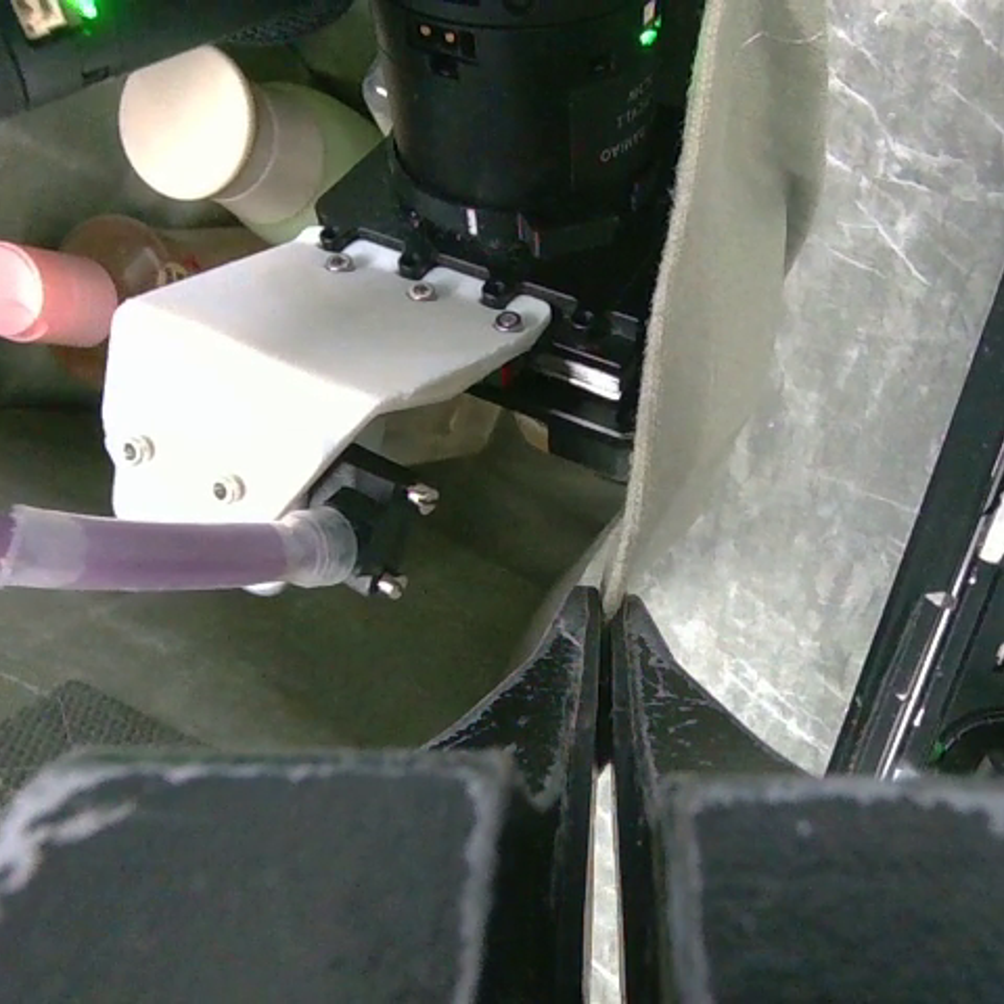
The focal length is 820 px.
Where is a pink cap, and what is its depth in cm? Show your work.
Pixel: (24, 293)
Edge pixels: (30, 342), (46, 250)
Size in the image = √((46 − 30)² + (342 − 250)²) = 93 px
Actual size ≈ 2.9 cm
Distance from the camera = focal length × actual size / size in the image = 820 × 2.9 / 93 = 25.6 cm
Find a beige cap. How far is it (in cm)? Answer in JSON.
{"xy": [195, 122], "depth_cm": 25.3}
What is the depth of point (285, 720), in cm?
20.5
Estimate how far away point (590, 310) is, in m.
0.167
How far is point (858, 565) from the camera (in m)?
0.409
